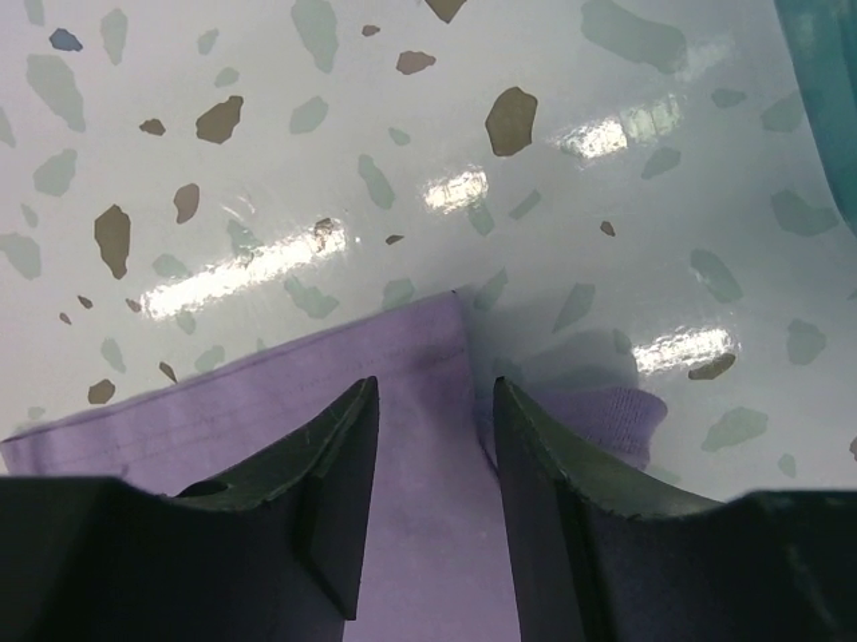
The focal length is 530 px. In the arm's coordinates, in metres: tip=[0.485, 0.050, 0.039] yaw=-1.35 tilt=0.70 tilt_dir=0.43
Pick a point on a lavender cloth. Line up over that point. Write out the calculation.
Lavender cloth: at (435, 569)
Where the gripper would land: (447, 370)
Gap right in the image ~ -0.004 m
Gap up in the image ~ -0.073 m
Image right, in the arm's axes = (cos(yaw), sin(yaw)) = (cos(-1.35), sin(-1.35)) = (0.219, -0.976)
Image up, in the arm's axes = (-sin(yaw), cos(yaw)) = (0.976, 0.219)
Move = gap right * image right + gap up * image up = -0.004 * (0.219, -0.976) + (-0.073) * (0.976, 0.219) = (-0.072, -0.012) m
Goal = tip + move = (0.485, 0.050) + (-0.072, -0.012) = (0.413, 0.038) m
Distance to move = sqrt((-0.072)**2 + (-0.012)**2) = 0.073 m
Lined up to begin with (within 0.02 m)? 0.073 >= 0.02, so no
